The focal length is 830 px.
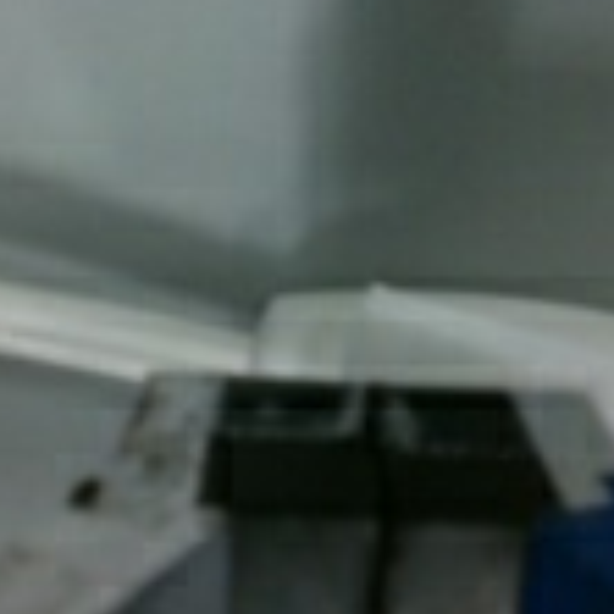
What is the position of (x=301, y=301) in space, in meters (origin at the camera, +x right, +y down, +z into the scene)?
(-0.001, -0.001, 0.080)

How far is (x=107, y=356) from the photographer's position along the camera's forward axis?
0.077 meters

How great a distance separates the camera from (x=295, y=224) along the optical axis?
0.261 feet

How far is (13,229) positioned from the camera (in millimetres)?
81

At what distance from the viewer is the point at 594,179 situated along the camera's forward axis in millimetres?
76

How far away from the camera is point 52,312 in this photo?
0.075 m

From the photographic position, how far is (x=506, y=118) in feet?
0.246

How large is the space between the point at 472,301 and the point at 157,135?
3.3 centimetres

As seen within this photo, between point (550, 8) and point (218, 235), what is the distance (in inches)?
1.39

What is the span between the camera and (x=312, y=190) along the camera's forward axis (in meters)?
0.078

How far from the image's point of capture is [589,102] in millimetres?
74

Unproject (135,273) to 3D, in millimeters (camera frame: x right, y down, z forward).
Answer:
(-17, -3, 82)

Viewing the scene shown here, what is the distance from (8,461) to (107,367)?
28 millimetres

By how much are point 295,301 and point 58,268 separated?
0.92 inches

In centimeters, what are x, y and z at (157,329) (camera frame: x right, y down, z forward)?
(-1.4, 0.2, 7.6)

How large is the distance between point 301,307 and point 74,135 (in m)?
0.026

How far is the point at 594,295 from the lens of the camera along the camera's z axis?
8.0 centimetres
